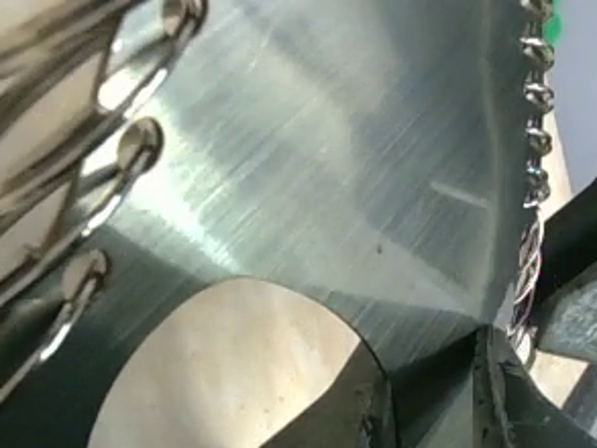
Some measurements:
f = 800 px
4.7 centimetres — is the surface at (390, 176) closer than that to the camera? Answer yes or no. no
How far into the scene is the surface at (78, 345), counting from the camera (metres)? 0.089 metres
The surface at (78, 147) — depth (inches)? 3.3 inches
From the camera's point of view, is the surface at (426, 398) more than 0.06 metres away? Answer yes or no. yes
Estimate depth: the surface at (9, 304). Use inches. 3.3 inches
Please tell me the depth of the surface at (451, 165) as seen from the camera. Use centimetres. 12.1 centimetres
